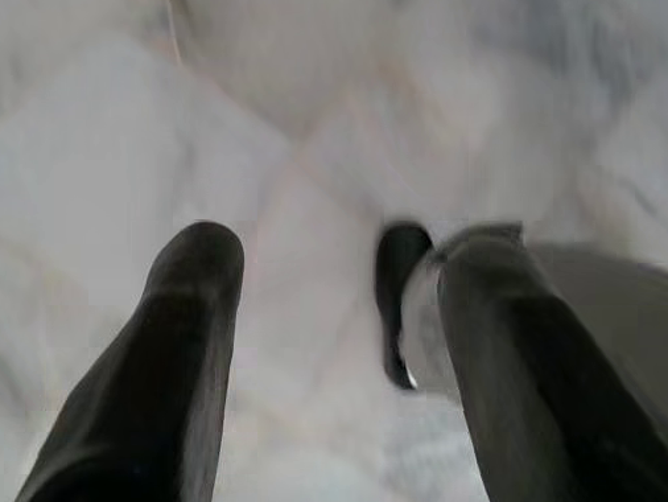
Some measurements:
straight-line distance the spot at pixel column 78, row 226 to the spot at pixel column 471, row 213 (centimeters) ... 46
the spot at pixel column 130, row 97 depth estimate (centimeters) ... 61
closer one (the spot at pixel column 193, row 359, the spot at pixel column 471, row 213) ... spot at pixel column 193, row 359
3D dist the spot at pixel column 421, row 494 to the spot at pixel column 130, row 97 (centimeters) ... 58
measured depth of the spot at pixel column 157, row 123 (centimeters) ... 61
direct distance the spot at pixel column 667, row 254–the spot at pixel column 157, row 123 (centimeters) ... 62
